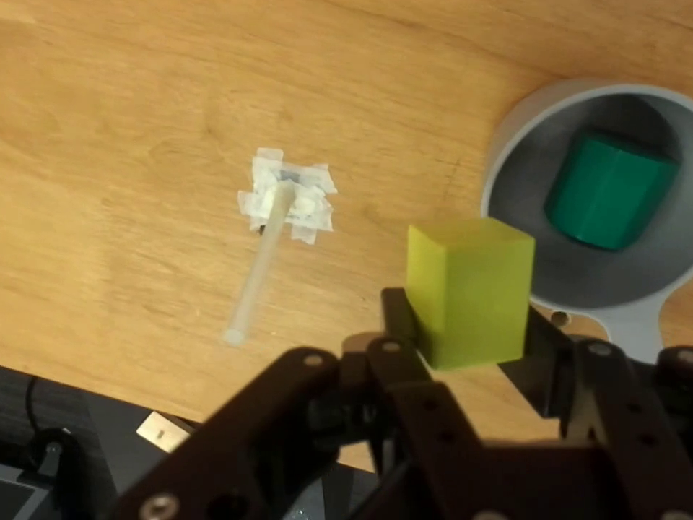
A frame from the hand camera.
Q: Does the yellow block @ column 483, row 296 sit beyond the 7.5 centimetres mark from the camera? Reply YES or NO.
A: YES.
Q: What distance is the surface at column 624, row 403 from the camera at? [centimetres] Reply in plain English.
A: In this image, the depth of the surface at column 624, row 403 is roughly 9.7 centimetres.
Q: Estimate depth: the surface at column 249, row 440. [centimetres] Reply in plain English.
A: The surface at column 249, row 440 sits 9.3 centimetres from the camera.
Q: Find which of the surface at column 634, row 190 and the surface at column 455, row 483 lies farther from the camera. Reply in plain English.
A: Checking the surface at column 634, row 190 against the surface at column 455, row 483, the farther from the camera turns out to be the surface at column 634, row 190.
Q: Find the depth of the surface at column 541, row 22. [centimetres] Reply in plain English.
A: The surface at column 541, row 22 is at a depth of 21.4 centimetres.
